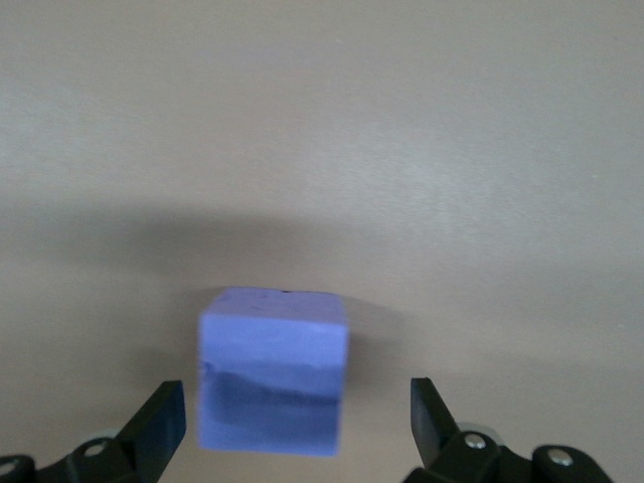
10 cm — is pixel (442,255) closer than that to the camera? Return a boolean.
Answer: False
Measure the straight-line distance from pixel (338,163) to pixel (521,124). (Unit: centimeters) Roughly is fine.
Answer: 10 cm
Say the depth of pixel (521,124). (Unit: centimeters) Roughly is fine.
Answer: 21 cm
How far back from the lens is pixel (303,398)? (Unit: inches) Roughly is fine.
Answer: 6 in
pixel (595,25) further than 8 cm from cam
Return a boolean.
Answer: True
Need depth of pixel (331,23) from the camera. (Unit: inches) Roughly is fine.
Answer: 8 in
